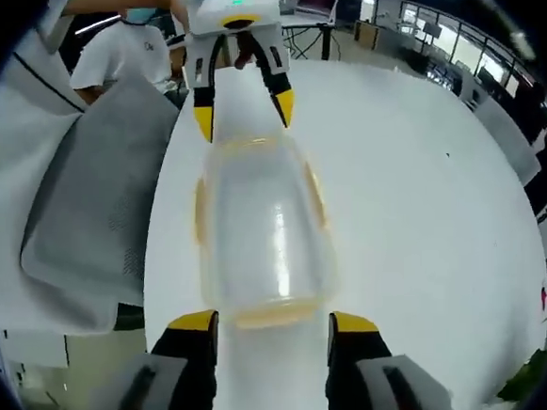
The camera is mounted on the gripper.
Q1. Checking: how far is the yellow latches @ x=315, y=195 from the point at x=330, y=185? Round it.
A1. 3 cm

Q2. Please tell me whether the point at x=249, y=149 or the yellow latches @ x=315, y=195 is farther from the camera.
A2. The point at x=249, y=149

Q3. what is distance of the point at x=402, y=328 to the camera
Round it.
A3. 17 cm

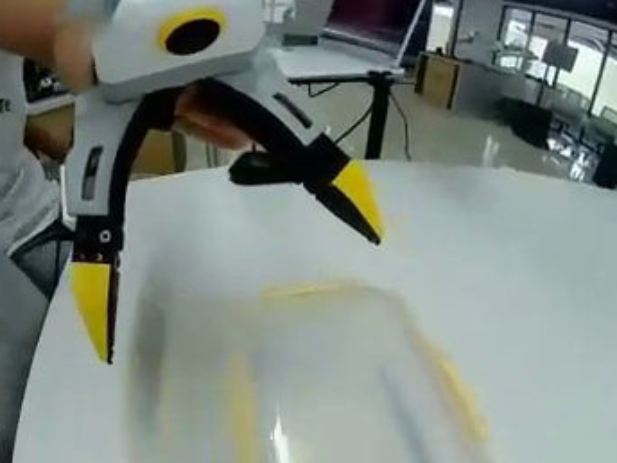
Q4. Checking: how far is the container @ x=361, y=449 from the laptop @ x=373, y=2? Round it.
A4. 75 cm

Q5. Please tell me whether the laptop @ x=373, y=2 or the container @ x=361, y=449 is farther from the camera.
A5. The laptop

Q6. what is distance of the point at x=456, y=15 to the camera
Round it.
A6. 449 cm

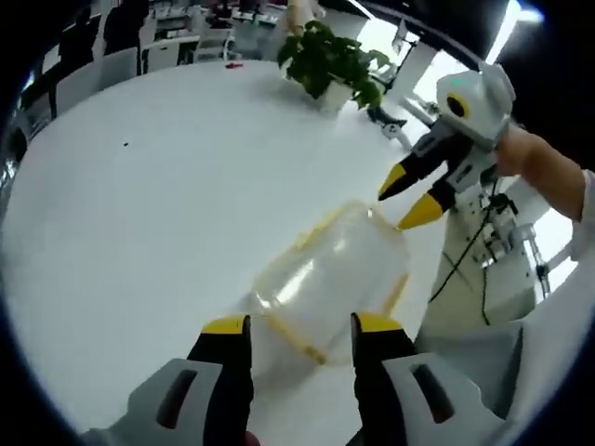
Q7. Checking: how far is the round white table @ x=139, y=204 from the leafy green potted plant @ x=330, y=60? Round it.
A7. 55 cm

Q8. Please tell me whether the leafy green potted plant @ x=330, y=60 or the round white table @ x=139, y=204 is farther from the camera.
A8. The leafy green potted plant

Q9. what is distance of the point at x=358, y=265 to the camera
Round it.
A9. 27 cm

